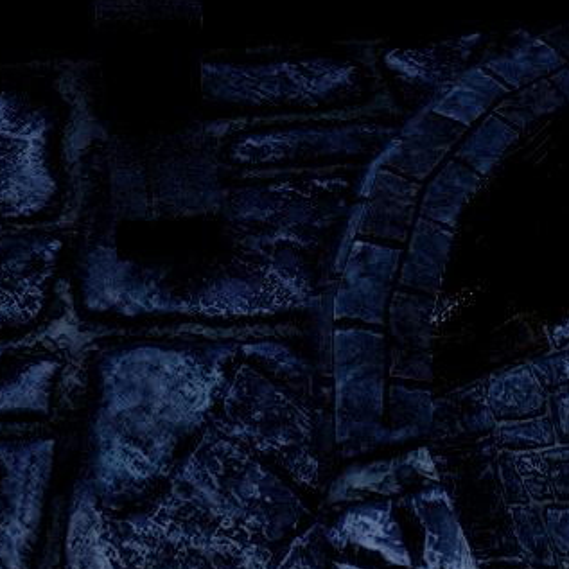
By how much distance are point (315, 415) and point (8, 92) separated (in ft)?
4.90

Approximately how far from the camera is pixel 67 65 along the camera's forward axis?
197 centimetres

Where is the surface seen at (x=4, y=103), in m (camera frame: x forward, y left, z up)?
(1.85, 0.98, 0.64)

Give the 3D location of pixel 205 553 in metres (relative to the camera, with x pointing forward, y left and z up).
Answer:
(1.46, 0.21, -0.68)

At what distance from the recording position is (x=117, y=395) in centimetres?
156

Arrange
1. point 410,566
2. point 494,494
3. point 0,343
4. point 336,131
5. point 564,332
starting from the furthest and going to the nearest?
1. point 494,494
2. point 564,332
3. point 336,131
4. point 0,343
5. point 410,566

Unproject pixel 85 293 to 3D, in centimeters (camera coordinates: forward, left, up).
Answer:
(165, 60, -3)

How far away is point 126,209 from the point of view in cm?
157

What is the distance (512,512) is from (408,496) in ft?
28.3

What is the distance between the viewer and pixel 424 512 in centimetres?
150

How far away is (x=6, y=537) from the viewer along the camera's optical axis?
136 centimetres

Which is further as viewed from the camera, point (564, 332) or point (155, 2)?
point (564, 332)

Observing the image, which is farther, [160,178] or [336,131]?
[336,131]

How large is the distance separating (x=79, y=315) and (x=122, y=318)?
13cm

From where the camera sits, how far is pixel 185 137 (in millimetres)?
1795

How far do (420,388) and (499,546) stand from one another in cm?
900

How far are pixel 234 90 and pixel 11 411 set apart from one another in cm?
133

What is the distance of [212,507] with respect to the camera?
1.50m

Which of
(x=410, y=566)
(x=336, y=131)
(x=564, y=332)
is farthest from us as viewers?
(x=564, y=332)

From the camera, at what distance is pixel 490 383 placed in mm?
9339

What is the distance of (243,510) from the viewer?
1.52 m

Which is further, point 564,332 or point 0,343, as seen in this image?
point 564,332

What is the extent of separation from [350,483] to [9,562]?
882mm
